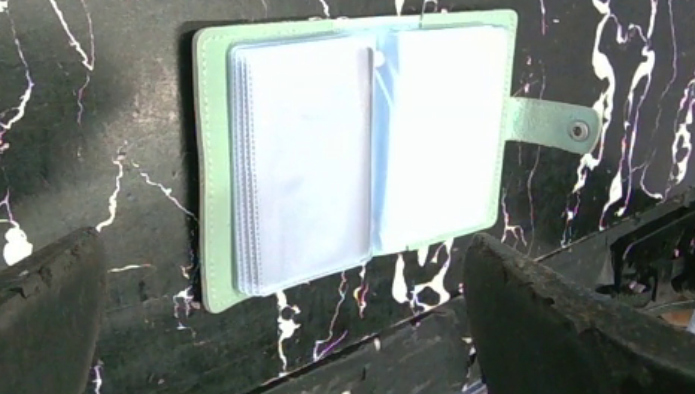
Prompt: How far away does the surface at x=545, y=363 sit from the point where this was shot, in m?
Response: 0.105 meters

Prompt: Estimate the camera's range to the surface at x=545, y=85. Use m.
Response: 0.336 meters

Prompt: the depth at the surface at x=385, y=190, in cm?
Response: 27.0 centimeters

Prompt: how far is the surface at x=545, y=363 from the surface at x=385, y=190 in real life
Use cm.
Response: 16.8 centimeters

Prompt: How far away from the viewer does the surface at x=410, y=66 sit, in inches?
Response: 10.2 inches

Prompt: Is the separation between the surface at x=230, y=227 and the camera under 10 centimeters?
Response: no

